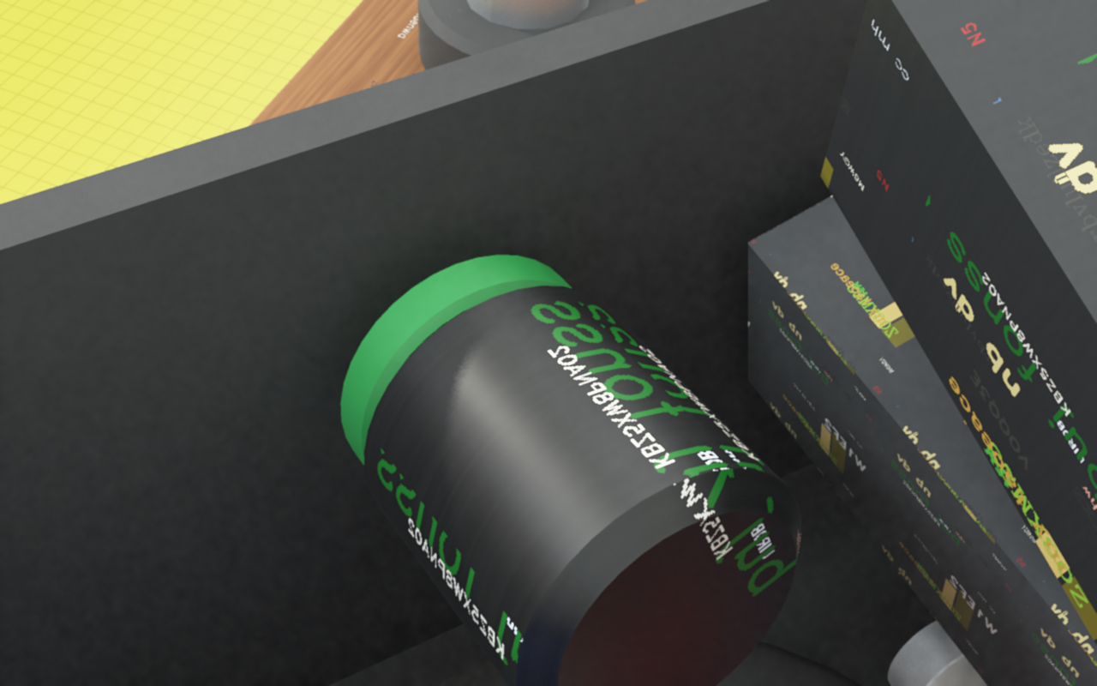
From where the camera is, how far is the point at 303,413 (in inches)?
15.94

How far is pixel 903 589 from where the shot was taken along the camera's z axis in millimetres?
535

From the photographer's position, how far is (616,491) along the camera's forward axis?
12.11 inches

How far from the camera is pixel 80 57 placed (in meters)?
2.142

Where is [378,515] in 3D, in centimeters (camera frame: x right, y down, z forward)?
(-4.8, 4.9, 45.3)

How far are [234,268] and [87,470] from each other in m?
0.064

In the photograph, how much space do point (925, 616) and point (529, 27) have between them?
0.997 ft

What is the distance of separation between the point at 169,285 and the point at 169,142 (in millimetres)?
1745

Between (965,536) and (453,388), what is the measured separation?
0.133m

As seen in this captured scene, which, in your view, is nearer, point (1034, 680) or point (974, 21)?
point (974, 21)

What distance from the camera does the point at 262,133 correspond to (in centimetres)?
34.8

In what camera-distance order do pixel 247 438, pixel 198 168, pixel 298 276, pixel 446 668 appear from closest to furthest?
pixel 198 168 → pixel 298 276 → pixel 247 438 → pixel 446 668

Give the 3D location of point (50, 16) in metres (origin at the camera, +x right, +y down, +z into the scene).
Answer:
(-0.687, -0.450, 2.198)

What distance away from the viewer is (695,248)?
0.444 meters

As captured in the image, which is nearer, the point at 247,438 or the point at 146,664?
the point at 247,438

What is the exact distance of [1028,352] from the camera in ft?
1.007

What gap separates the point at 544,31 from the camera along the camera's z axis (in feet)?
2.239
